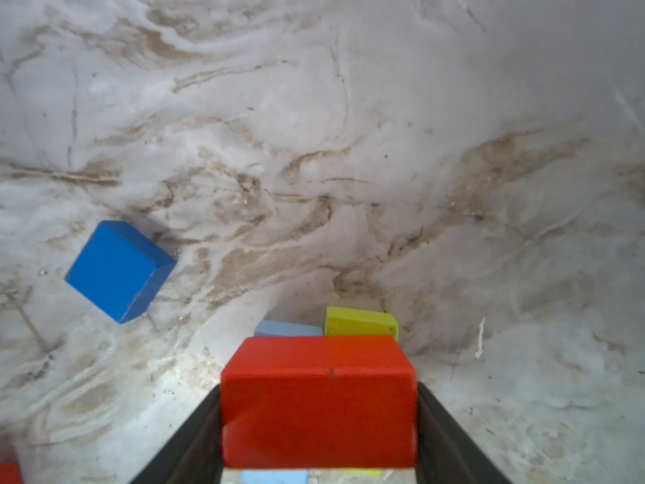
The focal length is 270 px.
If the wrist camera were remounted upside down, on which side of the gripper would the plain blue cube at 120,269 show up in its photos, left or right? right
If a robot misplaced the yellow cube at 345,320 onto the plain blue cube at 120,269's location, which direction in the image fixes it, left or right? right
